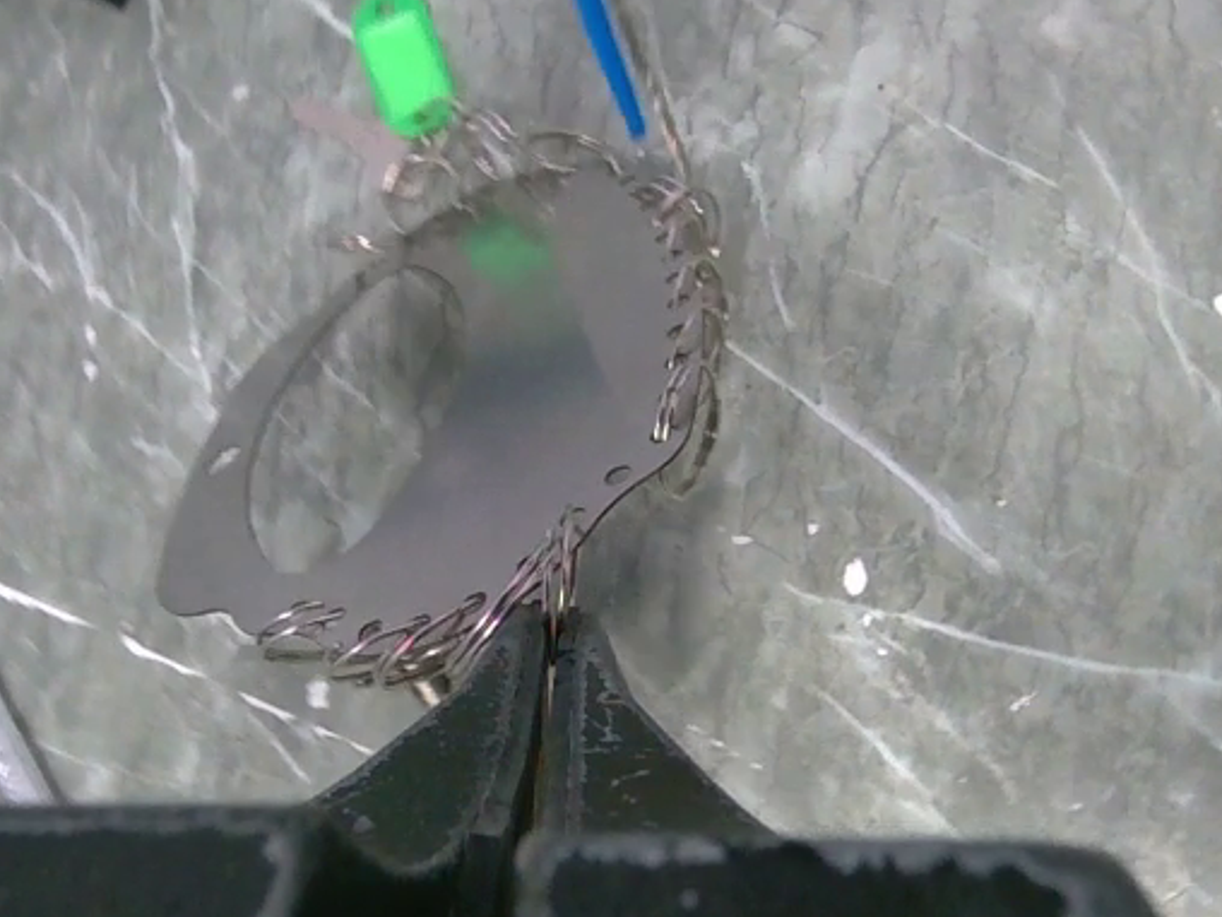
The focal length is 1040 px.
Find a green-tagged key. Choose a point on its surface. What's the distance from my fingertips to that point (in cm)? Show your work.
Where the fingertips would meet: at (561, 629), depth ≈ 14.9 cm
Green-tagged key: at (398, 42), depth ≈ 28.3 cm
Ahead = object depth - fingertip depth = 28.3 - 14.9 = 13.4 cm
Right of the fingertips ≈ -5.0 cm
Down from the fingertips ≈ -14.4 cm
Straight-line distance = sqrt(ahead^2 + right^2 + down^2) = sqrt(13.4^2 + (-5.0)^2 + (-14.4)^2) = 20.3 cm
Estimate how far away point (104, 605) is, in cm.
29.4
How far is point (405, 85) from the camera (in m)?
0.282
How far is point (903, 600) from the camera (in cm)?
24.5
